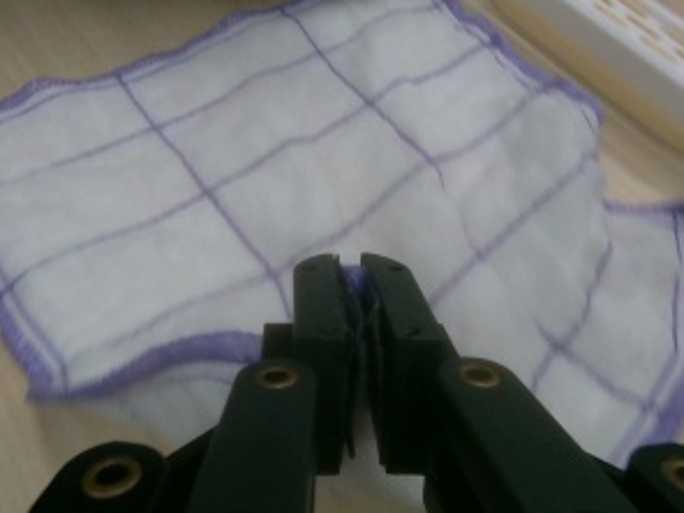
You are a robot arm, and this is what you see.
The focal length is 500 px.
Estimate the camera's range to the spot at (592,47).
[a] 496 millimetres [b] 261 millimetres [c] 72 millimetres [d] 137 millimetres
[b]
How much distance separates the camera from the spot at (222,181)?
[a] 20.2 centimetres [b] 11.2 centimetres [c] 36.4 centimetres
[a]
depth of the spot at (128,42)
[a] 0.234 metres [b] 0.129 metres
[a]
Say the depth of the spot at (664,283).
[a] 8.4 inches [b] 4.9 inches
[a]
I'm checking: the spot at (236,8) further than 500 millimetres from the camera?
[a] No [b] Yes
[a]
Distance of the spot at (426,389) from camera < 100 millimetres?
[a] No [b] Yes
[b]
